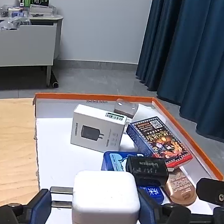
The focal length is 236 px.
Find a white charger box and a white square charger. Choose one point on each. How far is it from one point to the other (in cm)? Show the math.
White charger box: pixel (99, 127), depth: about 32.8 cm
White square charger: pixel (106, 202), depth: about 12.7 cm
Difference across the image: about 5.3 cm
Depth difference = 32.8 - 12.7 = 20.1 cm
Straight-line distance = sqrt(difference across the image^2 + depth difference^2) = sqrt(5.3^2 + 20.1^2) = 20.8 cm
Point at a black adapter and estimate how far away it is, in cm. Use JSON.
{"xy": [146, 169], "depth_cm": 25.3}
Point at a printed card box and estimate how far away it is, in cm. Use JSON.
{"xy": [158, 139], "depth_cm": 31.4}
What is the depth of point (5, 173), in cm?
29.0
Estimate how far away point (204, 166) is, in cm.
30.1
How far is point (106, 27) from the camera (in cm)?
163.3
